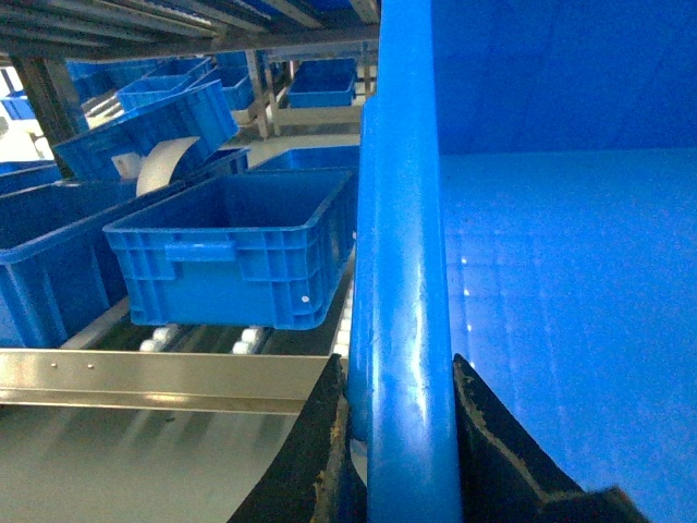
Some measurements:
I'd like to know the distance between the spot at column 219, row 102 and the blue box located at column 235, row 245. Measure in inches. 34.0in
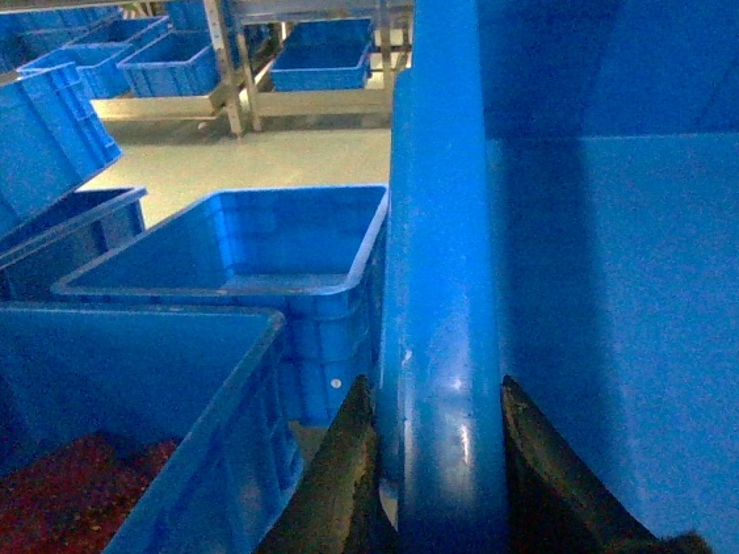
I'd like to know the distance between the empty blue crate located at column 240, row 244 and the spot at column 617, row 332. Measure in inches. 30.5in
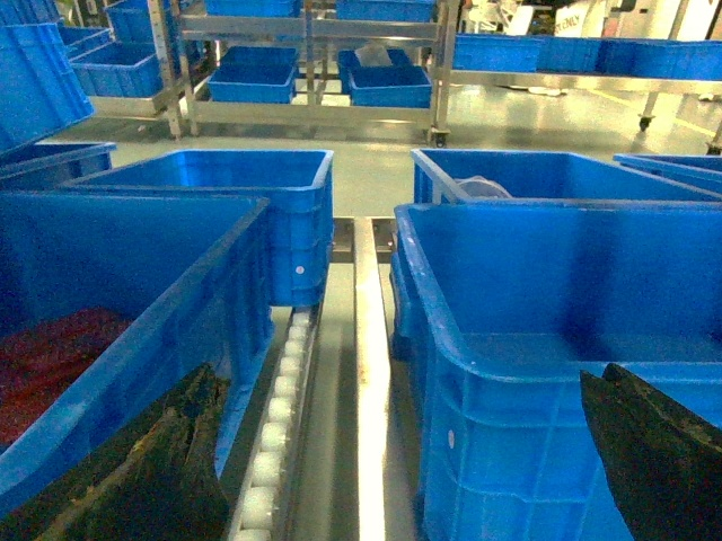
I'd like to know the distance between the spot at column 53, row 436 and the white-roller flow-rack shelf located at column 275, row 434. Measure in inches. 10.1in
